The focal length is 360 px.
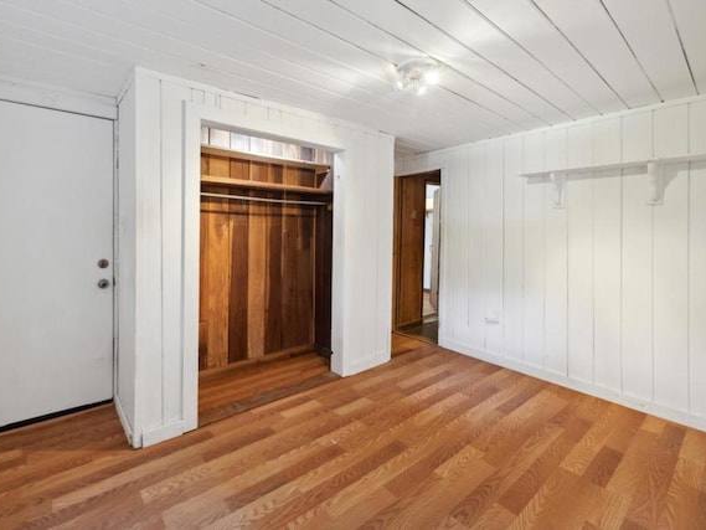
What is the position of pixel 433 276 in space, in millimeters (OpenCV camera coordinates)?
(1391, 193, 6245)

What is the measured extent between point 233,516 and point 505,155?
132 inches

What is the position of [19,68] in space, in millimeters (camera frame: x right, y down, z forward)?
(-1881, -1104, 1936)

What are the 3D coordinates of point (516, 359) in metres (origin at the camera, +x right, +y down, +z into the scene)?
(1.48, 0.86, 3.30)

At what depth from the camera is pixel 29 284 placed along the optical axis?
7.08 ft

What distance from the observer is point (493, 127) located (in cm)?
305

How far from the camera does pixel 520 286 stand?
3259 mm

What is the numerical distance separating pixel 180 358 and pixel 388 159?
95.0 inches

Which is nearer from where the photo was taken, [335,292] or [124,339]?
[124,339]

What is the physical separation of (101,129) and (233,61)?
1173mm

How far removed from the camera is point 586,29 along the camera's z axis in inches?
63.6

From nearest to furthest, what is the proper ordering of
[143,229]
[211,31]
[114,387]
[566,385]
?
1. [211,31]
2. [143,229]
3. [114,387]
4. [566,385]

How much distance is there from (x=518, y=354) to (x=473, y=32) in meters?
2.67

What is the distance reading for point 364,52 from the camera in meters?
1.81

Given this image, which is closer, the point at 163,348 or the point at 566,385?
the point at 163,348

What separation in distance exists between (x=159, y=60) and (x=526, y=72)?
2014mm

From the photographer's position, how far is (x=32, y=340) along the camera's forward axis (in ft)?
7.17

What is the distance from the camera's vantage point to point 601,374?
2809mm

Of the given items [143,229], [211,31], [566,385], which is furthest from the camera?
[566,385]

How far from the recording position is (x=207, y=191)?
2.86 meters

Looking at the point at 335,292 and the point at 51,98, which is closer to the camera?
the point at 51,98

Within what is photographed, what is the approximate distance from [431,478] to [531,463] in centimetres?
59

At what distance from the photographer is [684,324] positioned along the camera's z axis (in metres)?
2.44
